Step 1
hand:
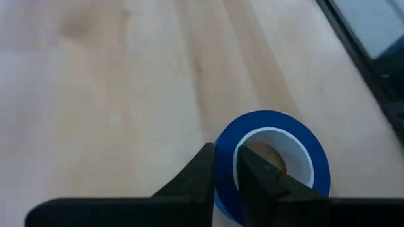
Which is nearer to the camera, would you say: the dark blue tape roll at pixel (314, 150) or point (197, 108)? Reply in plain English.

The dark blue tape roll at pixel (314, 150), by the look of it.

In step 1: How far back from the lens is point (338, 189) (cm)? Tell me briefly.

Depth: 13.0 cm.

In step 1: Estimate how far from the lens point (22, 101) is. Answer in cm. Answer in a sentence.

It's about 13.4 cm away.

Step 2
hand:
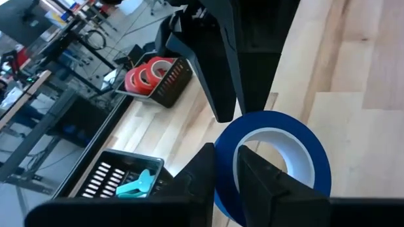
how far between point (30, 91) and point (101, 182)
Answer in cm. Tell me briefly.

Roughly 274.1 cm.

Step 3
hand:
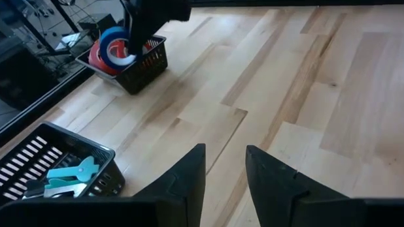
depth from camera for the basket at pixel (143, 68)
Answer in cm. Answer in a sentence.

It's about 34.7 cm away.

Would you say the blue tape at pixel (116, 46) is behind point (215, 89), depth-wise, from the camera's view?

Yep

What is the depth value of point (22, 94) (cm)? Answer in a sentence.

I'd estimate 226.3 cm.

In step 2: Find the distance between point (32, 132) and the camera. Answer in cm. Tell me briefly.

249.8 cm or so.

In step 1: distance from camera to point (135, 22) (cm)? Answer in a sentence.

It's 17.4 cm away.

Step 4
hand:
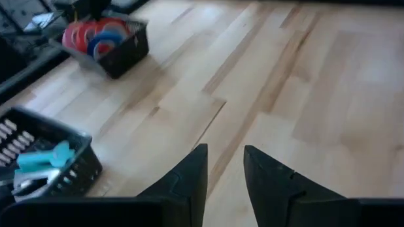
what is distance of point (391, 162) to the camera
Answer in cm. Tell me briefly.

18.5 cm or so.

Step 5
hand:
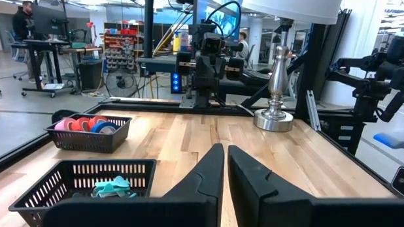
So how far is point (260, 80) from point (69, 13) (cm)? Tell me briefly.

approx 345.7 cm

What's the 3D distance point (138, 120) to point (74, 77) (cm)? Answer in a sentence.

The distance is about 347.0 cm.

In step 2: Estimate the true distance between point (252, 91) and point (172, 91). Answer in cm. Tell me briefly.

Straight line: 27.7 cm.

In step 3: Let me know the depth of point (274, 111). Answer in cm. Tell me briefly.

Roughly 25.2 cm.

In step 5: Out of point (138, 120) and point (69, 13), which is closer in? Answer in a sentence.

The closer one is point (138, 120).

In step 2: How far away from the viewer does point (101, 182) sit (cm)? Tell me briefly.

Maybe 31.9 cm.

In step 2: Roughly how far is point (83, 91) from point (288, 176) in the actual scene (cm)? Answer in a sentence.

I'd say 386.9 cm.

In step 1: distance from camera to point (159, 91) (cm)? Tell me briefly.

Close to 14.8 cm.

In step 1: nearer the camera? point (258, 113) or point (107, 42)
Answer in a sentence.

I'd say point (258, 113).

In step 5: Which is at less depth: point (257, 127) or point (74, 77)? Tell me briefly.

Point (257, 127), it seems.

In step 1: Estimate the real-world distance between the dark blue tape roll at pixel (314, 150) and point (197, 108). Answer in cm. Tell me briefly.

Somewhere around 7.6 cm.

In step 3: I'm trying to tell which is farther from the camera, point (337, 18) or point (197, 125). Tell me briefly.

Looks like point (337, 18).

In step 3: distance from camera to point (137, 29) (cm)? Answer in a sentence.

I'd say 29.5 cm.

